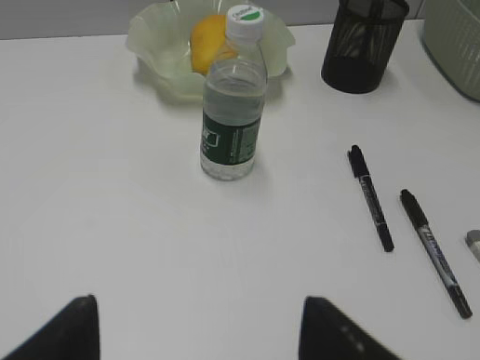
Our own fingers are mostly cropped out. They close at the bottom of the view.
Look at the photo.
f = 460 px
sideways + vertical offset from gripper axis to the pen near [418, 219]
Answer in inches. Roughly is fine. right by 9, down by 4
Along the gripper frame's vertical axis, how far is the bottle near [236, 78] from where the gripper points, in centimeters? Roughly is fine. up by 4
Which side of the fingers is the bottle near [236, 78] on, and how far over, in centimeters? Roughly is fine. right by 4
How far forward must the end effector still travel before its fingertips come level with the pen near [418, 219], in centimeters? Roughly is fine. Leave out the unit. 32
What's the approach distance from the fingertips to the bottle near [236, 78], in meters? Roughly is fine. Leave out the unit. 0.32
